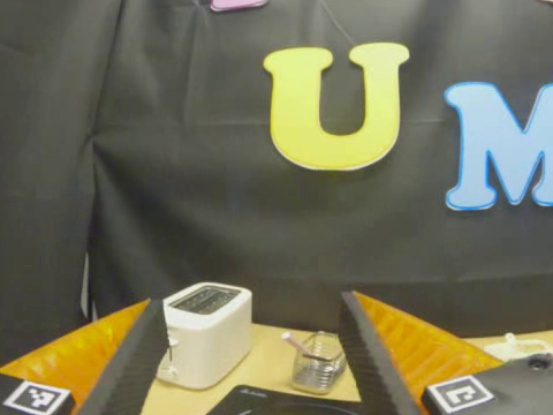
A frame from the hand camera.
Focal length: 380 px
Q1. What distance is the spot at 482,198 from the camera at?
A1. 72.2 cm.

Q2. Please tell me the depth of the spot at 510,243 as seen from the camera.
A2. About 70.0 cm from the camera.

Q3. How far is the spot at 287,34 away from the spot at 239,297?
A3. The distance is about 72.9 cm.

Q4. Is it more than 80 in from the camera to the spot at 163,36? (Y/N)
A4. N.

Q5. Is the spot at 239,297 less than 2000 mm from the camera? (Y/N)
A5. Y.

